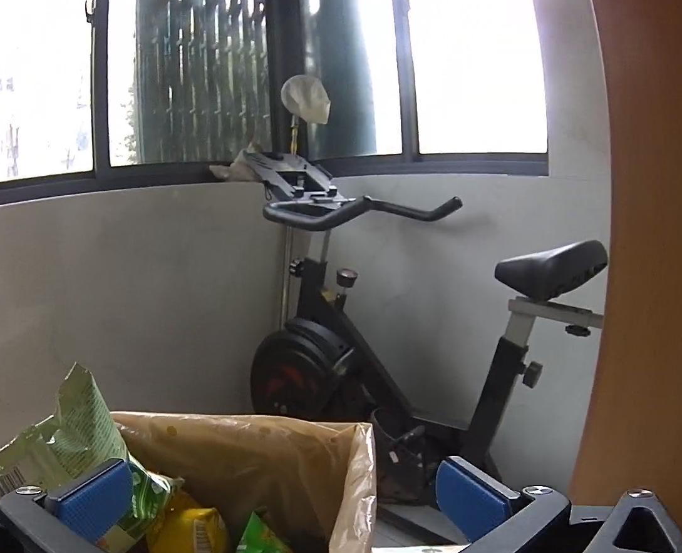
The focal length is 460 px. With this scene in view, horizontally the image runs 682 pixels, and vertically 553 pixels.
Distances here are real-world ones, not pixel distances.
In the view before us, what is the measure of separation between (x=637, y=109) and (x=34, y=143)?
145.0 centimetres

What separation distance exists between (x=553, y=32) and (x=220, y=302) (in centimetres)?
130.0

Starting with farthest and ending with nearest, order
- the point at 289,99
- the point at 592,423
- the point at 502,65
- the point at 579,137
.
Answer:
the point at 289,99
the point at 502,65
the point at 579,137
the point at 592,423

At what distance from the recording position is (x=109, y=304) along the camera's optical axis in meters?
1.21

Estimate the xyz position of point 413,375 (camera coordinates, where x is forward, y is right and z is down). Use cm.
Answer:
(142.9, 22.9, 30.1)

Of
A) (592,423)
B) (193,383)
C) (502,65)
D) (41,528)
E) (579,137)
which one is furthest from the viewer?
(193,383)

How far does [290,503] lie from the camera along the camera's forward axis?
376 millimetres

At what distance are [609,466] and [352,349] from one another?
2.625 ft

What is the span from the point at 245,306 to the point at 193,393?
34.2cm

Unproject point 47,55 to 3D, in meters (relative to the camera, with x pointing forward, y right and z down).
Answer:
(1.147, -0.878, -0.744)

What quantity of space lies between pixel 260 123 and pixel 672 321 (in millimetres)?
1674

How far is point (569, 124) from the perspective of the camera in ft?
3.40

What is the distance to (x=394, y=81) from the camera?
1.52m

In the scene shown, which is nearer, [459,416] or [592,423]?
[592,423]

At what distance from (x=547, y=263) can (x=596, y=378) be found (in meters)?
0.31

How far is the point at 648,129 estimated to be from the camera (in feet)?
1.39

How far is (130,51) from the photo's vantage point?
141.5cm

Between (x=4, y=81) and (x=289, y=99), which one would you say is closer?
(x=4, y=81)

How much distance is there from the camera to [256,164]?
1.24 meters

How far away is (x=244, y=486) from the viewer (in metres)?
0.38

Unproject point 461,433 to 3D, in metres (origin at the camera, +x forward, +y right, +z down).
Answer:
(1.016, 0.284, 0.351)

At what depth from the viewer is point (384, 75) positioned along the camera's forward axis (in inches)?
61.27

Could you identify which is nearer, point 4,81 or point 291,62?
point 4,81
